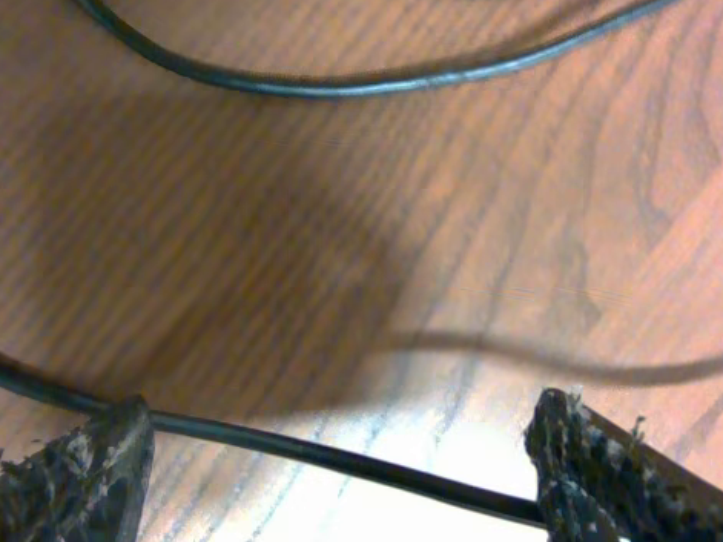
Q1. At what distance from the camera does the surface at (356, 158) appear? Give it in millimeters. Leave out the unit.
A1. 139

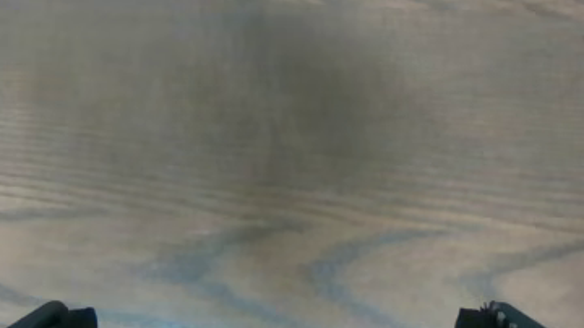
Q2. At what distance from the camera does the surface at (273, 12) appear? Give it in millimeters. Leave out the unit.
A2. 426

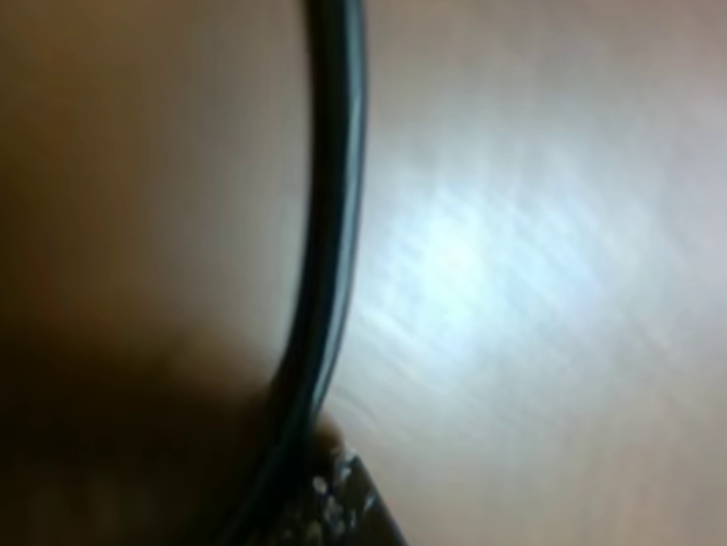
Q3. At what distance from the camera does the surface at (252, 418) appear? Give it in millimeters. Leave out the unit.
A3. 90

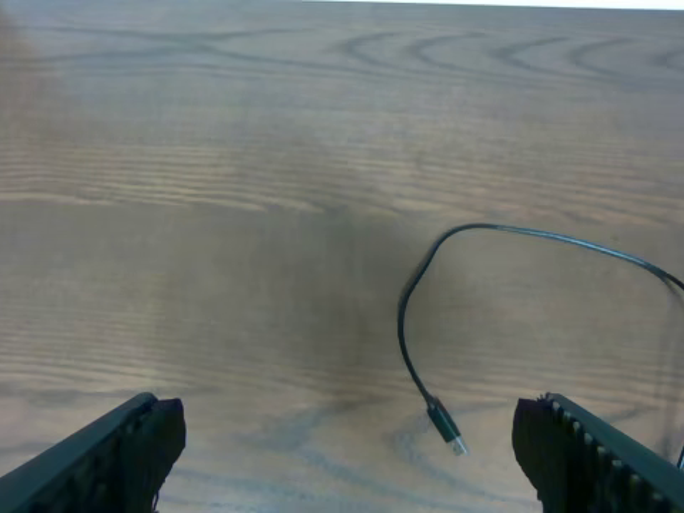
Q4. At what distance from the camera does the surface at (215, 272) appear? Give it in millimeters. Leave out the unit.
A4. 447

